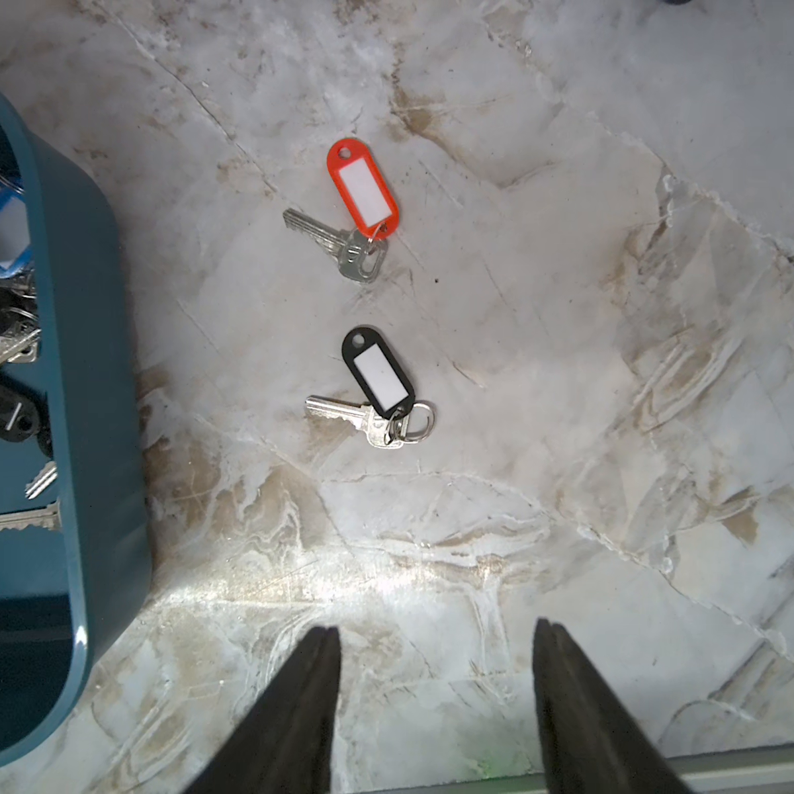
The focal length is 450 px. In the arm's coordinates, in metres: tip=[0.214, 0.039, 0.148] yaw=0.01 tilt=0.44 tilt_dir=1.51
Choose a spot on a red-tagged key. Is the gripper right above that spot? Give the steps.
Red-tagged key: at (352, 169)
Going straight down, the gripper lands at: (433, 491)
Error right in the picture ≈ -0.040 m
Error up in the picture ≈ 0.150 m
Picture right, in the arm's axes = (cos(yaw), sin(yaw)) = (cos(0.01), sin(0.01)) = (1.000, 0.010)
Picture up, in the arm's axes = (-sin(yaw), cos(yaw)) = (-0.010, 1.000)
Move = error right × picture right + error up × picture up = -0.040 × (1.000, 0.010) + 0.150 × (-0.010, 1.000) = (-0.042, 0.150) m
Goal = tip + move = (0.214, 0.039) + (-0.042, 0.150) = (0.172, 0.189) m
Distance to move = √((-0.042)² + 0.150²) = 0.156 m
Lined up (within 0.02 m)? 0.156 ≥ 0.02, so no
